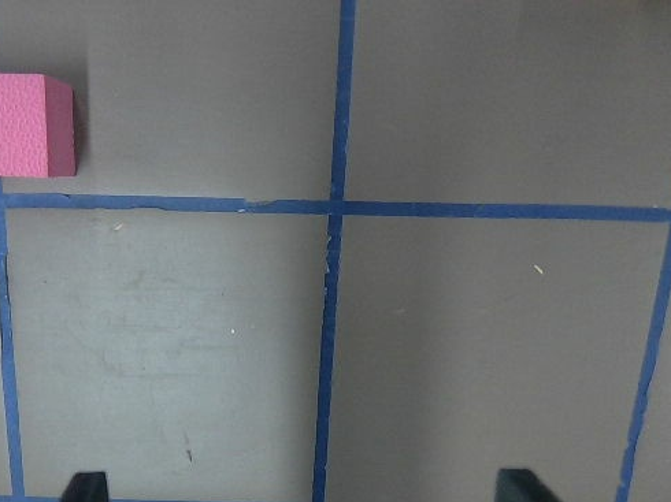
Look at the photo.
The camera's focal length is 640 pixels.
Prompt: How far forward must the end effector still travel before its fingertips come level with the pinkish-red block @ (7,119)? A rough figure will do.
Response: 10 inches

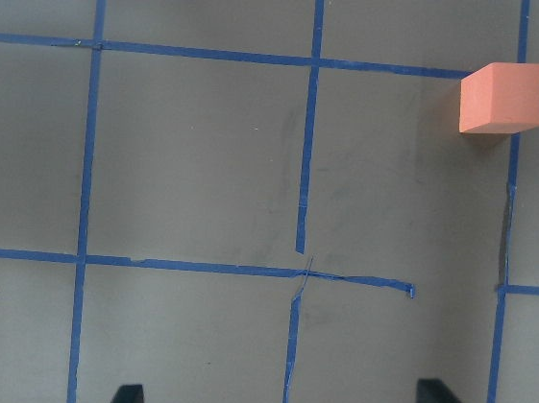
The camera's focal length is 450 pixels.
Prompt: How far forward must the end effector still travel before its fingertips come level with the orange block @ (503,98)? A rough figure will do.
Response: 12 inches

